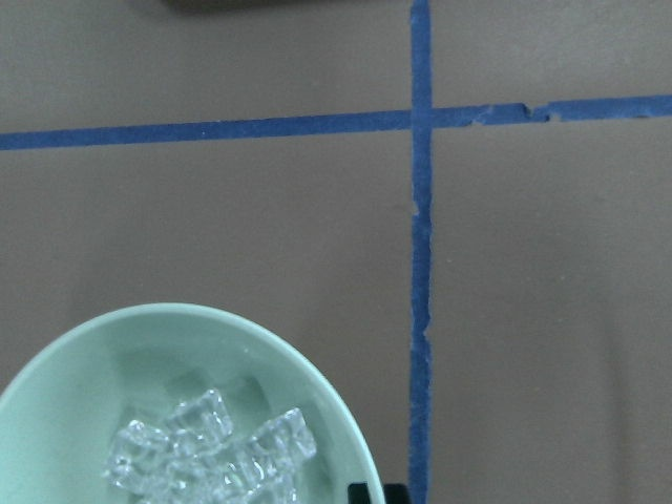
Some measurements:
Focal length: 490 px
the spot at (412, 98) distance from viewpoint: 24.0 centimetres
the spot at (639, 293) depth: 21.4 centimetres
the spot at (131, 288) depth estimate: 25.9 centimetres
